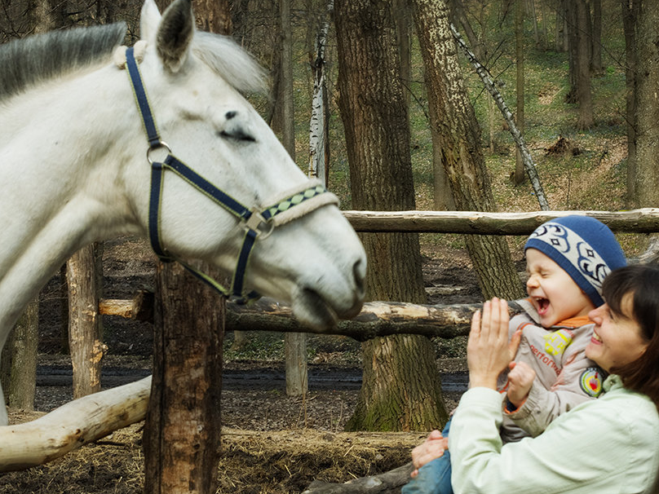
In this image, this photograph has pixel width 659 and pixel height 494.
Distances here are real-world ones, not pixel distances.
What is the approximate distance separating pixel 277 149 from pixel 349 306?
489mm

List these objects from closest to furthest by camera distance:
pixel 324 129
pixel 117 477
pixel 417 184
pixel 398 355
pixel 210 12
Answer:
pixel 210 12 → pixel 117 477 → pixel 398 355 → pixel 324 129 → pixel 417 184

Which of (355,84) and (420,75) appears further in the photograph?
(420,75)

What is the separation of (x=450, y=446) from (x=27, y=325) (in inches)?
279

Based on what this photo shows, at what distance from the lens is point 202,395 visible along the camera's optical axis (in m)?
2.74

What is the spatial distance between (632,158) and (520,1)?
4.57m

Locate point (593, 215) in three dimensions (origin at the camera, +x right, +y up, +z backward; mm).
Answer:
(1709, 203, -4768)

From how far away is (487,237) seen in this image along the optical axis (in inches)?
245

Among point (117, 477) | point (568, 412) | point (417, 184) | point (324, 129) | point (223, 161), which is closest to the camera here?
point (568, 412)

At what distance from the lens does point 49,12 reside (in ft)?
22.9

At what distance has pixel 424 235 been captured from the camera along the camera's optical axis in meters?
19.4

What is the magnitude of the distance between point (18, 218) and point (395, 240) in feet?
15.2

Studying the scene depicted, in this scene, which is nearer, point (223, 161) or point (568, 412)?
point (568, 412)

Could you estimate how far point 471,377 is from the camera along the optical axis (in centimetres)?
185

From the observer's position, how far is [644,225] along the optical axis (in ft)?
15.8

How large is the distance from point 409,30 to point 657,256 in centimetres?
1502

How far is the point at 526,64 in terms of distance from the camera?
28.7 metres

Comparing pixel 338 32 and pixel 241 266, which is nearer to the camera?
pixel 241 266

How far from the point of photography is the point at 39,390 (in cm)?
1182

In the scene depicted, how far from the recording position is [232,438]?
4972 mm

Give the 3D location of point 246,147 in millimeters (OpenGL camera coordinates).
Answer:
(-231, 279, -2069)

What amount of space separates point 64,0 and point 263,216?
6.56 m

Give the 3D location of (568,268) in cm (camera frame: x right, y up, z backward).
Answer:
(64, -6, -196)
